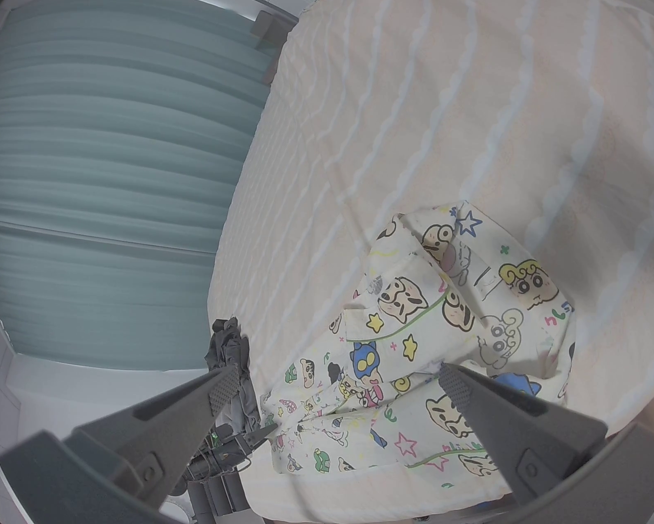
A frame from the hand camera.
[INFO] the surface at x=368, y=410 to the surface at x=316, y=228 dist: 30 cm
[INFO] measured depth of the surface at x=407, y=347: 19 cm
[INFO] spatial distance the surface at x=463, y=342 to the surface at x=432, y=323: 3 cm
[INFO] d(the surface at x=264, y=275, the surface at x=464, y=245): 50 cm
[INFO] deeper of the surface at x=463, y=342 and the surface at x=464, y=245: The surface at x=464, y=245
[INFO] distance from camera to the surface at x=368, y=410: 21 cm
